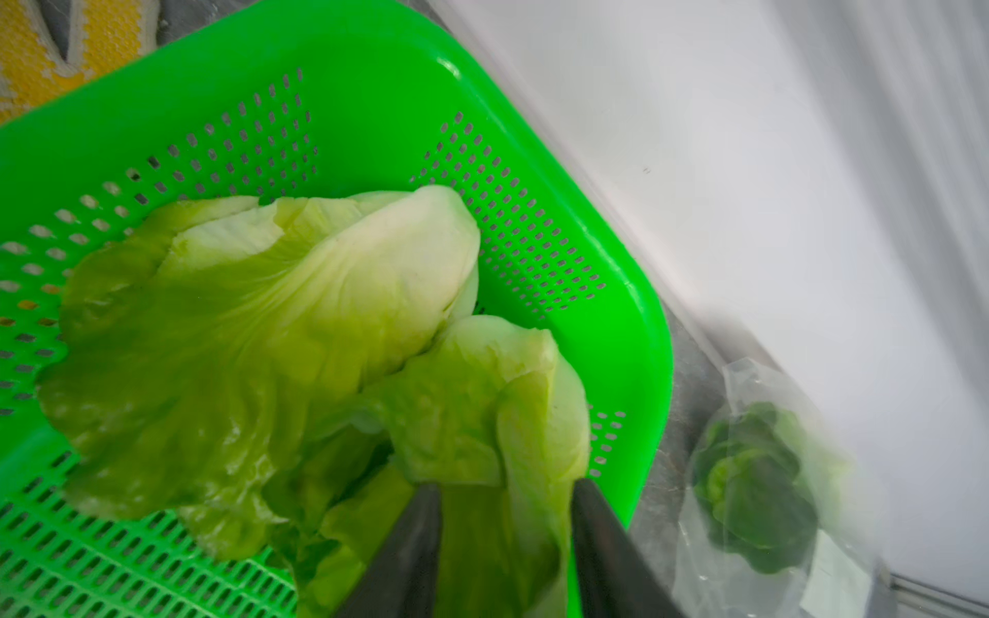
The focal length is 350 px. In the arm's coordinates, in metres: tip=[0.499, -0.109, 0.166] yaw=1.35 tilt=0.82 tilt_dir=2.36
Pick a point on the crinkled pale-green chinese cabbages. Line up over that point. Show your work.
Crinkled pale-green chinese cabbages: pixel (278, 321)
Going straight down, the gripper lands at: (499, 501)
Offset right in the picture ≈ -0.059 m
Offset up in the picture ≈ 0.049 m
Picture right, in the arm's axes = (cos(yaw), sin(yaw)) = (cos(1.35), sin(1.35)) = (0.219, 0.976)
Picture up, in the arm's axes = (-sin(yaw), cos(yaw)) = (-0.976, 0.219)
Move = offset right × picture right + offset up × picture up = -0.059 × (0.219, 0.976) + 0.049 × (-0.976, 0.219) = (-0.061, -0.047) m
Goal = tip + move = (0.499, -0.109) + (-0.061, -0.047) = (0.438, -0.156) m
Distance to move = √((-0.061)² + (-0.047)²) = 0.077 m
Lined up already (within 0.02 m)? 0.077 ≥ 0.02, so no
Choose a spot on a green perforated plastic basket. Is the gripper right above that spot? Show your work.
Green perforated plastic basket: pixel (631, 299)
Going straight down, the gripper lands at: (499, 501)
Offset right in the picture ≈ 0.123 m
Offset up in the picture ≈ 0.077 m
Picture right, in the arm's axes = (cos(yaw), sin(yaw)) = (cos(1.35), sin(1.35)) = (0.219, 0.976)
Picture up, in the arm's axes = (-sin(yaw), cos(yaw)) = (-0.976, 0.219)
Move = offset right × picture right + offset up × picture up = 0.123 × (0.219, 0.976) + 0.077 × (-0.976, 0.219) = (-0.048, 0.137) m
Goal = tip + move = (0.499, -0.109) + (-0.048, 0.137) = (0.451, 0.028) m
Distance to move = √((-0.048)² + 0.137²) = 0.145 m
Lined up (within 0.02 m)? 0.145 ≥ 0.02, so no
